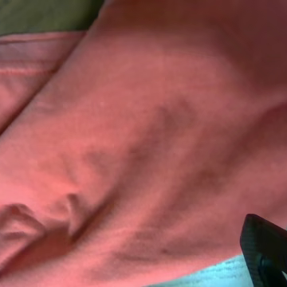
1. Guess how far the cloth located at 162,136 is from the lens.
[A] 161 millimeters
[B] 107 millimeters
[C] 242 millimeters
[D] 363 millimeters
[A]
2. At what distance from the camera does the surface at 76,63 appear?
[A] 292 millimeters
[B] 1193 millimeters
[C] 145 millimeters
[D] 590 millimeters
[C]
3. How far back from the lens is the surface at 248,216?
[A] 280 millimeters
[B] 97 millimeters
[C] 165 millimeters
[B]
